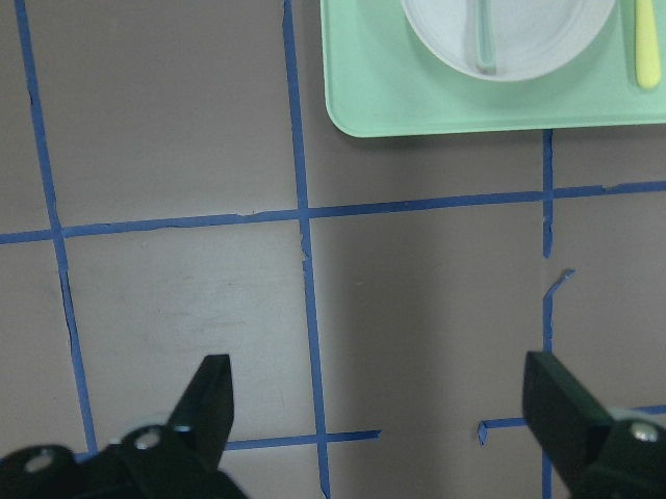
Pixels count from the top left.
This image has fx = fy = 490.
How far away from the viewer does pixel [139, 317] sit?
0.485 m
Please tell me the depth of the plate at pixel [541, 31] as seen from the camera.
0.448 m
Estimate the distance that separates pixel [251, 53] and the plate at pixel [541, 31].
0.269 m
